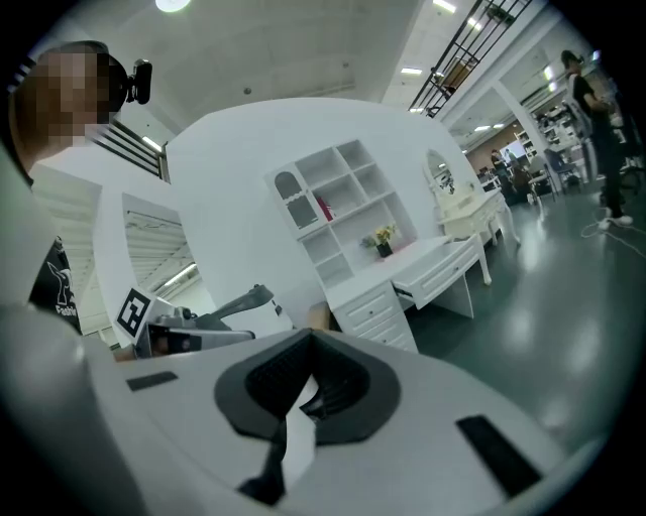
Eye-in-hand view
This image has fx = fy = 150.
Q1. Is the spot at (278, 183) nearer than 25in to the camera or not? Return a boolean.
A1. False

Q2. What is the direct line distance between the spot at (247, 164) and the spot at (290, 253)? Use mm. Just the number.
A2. 1120

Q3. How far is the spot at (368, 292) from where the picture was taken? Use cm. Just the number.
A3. 86.3

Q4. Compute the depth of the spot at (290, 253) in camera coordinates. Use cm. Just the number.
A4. 146.5

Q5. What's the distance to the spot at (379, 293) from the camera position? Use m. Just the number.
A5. 0.866

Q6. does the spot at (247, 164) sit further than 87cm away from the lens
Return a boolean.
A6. True

